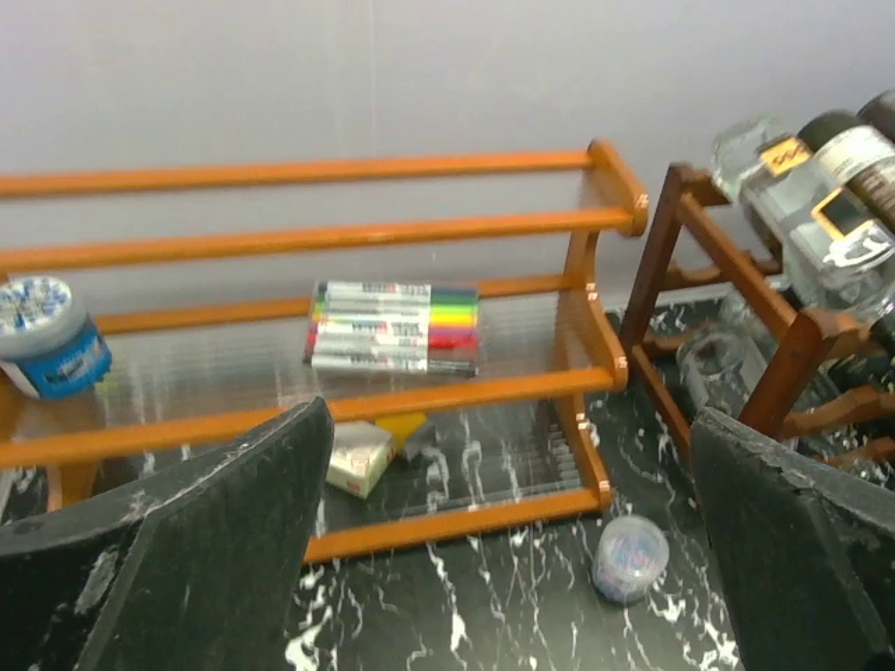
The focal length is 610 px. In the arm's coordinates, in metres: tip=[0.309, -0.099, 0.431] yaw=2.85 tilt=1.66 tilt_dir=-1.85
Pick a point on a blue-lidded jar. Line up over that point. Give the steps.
Blue-lidded jar: pixel (38, 336)
Where the gripper would land: below the image
Gap right in the image: about -0.307 m
Gap up in the image: about 0.202 m
Image right, in the arm's axes = (cos(yaw), sin(yaw)) = (cos(2.85), sin(2.85)) = (-0.958, 0.287)
Image up, in the arm's axes = (-sin(yaw), cos(yaw)) = (-0.287, -0.958)
Move = gap right * image right + gap up * image up = -0.307 * (-0.958, 0.287) + 0.202 * (-0.287, -0.958) = (0.236, -0.282) m
Goal = tip + move = (0.309, -0.099) + (0.236, -0.282) = (0.545, -0.381) m
Distance to move = sqrt(0.236^2 + (-0.282)^2) = 0.368 m
Already lined up (within 0.02 m)? 0.368 >= 0.02, so no
